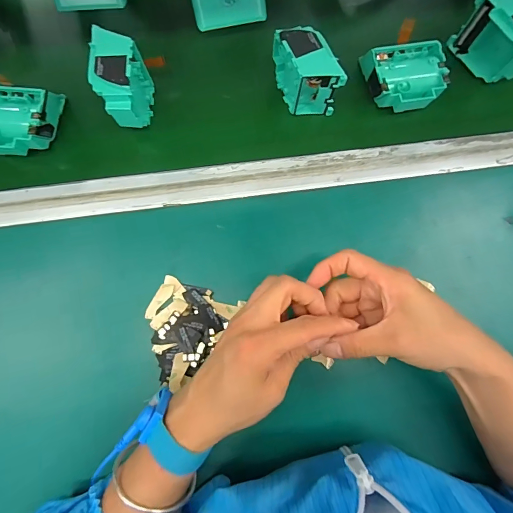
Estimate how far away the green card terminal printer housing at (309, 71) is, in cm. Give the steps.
Opposite edges: (309, 26), (309, 114)
True size ~ 9.2 cm
Size in the image = 114 - 26 = 88 px
Focal length ~ 360 px
Depth = focal length * true size / size in the image = 360 * 9.2 / 88 = 37.6 cm
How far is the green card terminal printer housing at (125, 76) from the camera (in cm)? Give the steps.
Opposite edges: (94, 24), (142, 128)
True size ~ 11.7 cm
Size in the image = sqrt((142 - 94)**2 + (128 - 24)**2) = 115 px
Depth = focal length * true size / size in the image = 360 * 11.7 / 115 = 36.6 cm
